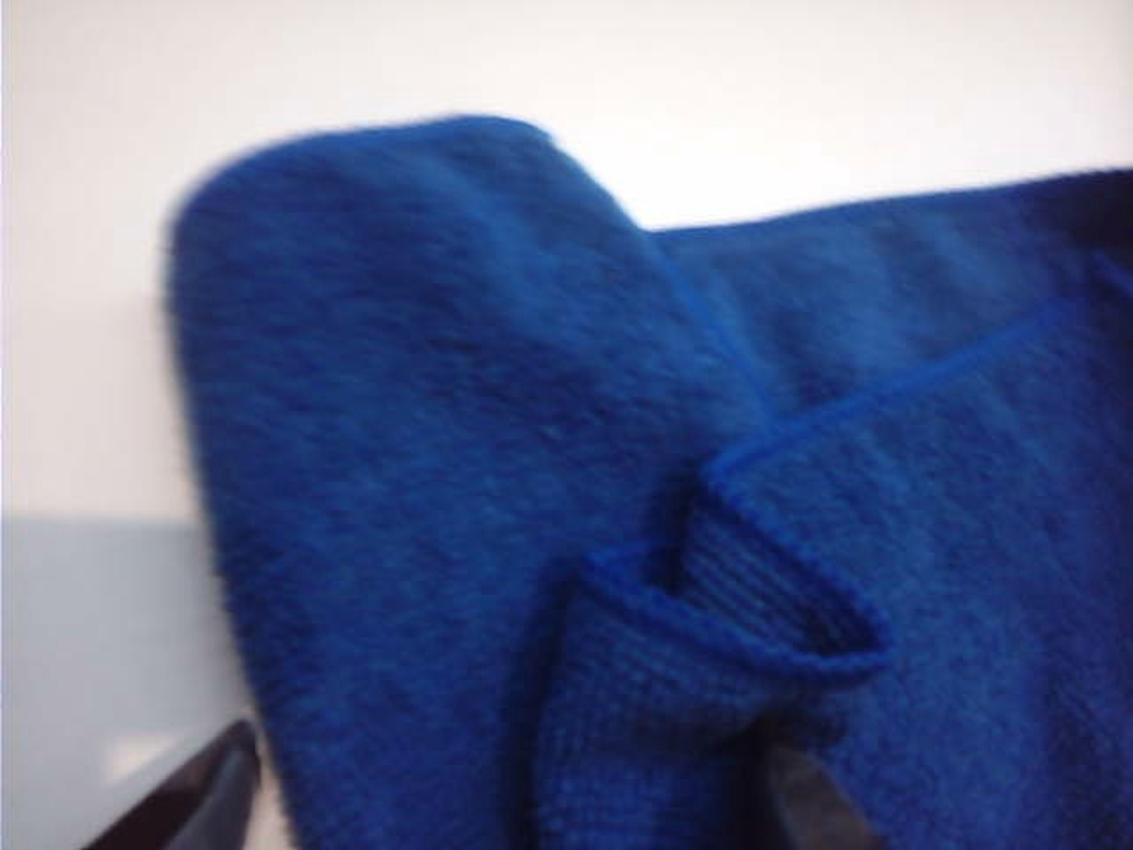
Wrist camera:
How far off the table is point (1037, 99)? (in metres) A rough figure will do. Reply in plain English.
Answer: Its height is 0.00 m.
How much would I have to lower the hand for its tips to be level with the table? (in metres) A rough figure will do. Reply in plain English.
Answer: The tips are 0.02 m up.
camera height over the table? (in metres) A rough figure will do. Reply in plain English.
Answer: It's 0.12 m up.
